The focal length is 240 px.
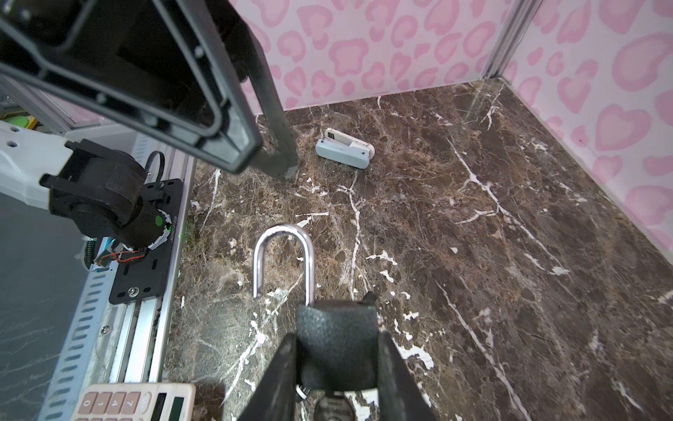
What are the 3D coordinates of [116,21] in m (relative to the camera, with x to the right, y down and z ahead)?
(-0.071, -0.058, 0.077)

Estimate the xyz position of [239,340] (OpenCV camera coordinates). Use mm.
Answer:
(-123, 156, 305)

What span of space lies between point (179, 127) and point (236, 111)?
0.020m

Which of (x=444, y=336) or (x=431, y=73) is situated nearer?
(x=444, y=336)

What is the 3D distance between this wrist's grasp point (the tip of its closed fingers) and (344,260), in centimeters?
25.9

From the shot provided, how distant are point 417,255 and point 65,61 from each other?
364 mm

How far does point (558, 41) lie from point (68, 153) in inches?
31.49

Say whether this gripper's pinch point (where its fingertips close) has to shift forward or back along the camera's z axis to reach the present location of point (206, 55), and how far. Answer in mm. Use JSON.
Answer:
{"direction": "back", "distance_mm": 22}

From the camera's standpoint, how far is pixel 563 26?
45.4cm

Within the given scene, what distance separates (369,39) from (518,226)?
0.452m

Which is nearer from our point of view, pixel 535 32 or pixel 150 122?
pixel 150 122

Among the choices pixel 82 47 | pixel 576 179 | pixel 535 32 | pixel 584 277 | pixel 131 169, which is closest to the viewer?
pixel 82 47

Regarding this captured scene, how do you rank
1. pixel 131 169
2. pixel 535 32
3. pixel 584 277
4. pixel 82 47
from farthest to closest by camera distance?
pixel 535 32, pixel 584 277, pixel 131 169, pixel 82 47

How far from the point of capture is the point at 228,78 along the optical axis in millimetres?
74

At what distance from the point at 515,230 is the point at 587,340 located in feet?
0.481

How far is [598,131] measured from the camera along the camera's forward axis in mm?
424

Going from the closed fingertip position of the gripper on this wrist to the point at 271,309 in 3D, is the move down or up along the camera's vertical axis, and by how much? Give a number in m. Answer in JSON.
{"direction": "down", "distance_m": 0.075}

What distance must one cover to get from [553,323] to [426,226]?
0.626 feet

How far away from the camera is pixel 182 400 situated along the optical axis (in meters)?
0.245

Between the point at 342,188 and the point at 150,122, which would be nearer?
the point at 150,122

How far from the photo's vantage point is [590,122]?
434 mm

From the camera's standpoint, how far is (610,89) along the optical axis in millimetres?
400

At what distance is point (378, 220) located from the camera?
385 millimetres

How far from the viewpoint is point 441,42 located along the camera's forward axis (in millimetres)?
545

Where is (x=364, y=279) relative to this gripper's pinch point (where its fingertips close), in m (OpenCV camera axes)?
(0.043, 0.041, 0.243)

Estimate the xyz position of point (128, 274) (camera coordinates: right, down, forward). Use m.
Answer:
(-0.300, 0.086, 0.341)

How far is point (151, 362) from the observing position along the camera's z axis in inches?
11.88
